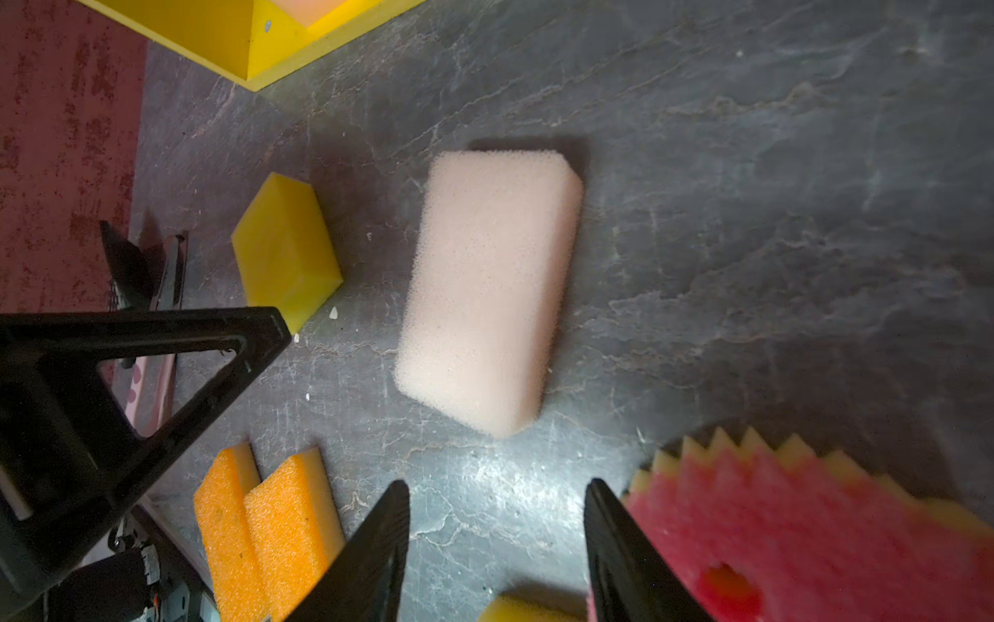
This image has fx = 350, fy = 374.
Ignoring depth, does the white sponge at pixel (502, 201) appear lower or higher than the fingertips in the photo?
higher
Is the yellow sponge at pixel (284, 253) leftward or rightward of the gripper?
left
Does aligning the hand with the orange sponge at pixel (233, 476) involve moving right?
no
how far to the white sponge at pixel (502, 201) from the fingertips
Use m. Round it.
0.10
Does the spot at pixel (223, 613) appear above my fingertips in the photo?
no
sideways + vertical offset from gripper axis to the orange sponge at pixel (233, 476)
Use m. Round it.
left 0.20 and down 0.15
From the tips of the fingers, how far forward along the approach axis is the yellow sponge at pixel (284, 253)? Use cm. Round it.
16
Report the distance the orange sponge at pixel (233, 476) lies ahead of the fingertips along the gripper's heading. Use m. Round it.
0.13
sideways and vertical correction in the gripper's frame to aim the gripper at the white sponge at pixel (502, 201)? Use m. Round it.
right 0.01 and up 0.06
